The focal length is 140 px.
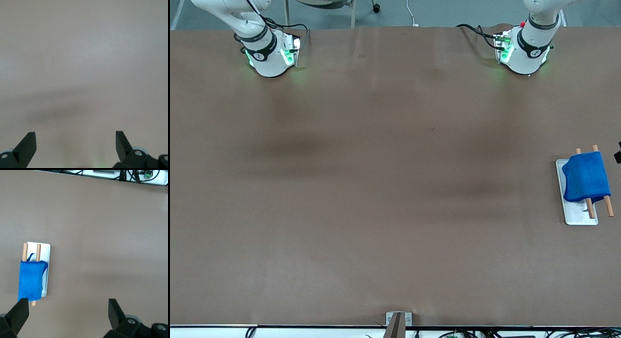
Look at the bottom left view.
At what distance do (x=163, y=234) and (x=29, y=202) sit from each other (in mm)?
633

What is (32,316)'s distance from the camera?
0.613m

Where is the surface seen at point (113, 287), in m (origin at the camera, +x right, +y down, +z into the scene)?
(0.138, 0.159, 0.648)

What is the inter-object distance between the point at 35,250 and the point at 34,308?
27.0 cm

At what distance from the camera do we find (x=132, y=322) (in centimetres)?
10.4

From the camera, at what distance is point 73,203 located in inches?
23.68

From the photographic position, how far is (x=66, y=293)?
0.624 metres

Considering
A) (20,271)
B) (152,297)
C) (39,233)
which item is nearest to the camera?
(20,271)

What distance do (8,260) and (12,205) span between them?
242 millimetres

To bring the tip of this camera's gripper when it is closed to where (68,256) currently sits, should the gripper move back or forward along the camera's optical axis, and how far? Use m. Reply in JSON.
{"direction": "forward", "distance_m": 0.451}

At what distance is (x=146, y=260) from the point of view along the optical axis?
658mm

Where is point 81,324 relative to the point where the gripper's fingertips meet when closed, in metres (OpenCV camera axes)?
(0.006, 0.275, 0.479)

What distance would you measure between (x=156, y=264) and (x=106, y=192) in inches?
16.31

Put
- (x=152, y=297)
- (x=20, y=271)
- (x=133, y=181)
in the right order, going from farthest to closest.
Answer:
(x=152, y=297) → (x=133, y=181) → (x=20, y=271)

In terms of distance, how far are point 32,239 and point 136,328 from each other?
57.1 centimetres

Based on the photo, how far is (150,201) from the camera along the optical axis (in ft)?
2.105

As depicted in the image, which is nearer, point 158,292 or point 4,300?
point 4,300

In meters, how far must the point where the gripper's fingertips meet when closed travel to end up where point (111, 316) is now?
0.053

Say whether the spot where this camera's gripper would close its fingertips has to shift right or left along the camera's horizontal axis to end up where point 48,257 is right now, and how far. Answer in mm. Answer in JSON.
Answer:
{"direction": "left", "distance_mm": 138}

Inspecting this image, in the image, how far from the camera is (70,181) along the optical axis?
594 mm

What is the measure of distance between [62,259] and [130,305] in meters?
0.398

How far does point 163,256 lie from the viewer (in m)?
0.667

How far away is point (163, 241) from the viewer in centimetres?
66.1

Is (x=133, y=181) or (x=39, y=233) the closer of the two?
(x=39, y=233)

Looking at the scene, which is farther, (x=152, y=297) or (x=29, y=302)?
(x=152, y=297)

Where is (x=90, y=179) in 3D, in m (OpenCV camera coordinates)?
(0.028, -0.330, 0.604)

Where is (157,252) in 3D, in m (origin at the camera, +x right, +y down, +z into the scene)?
(0.349, -0.006, 0.662)
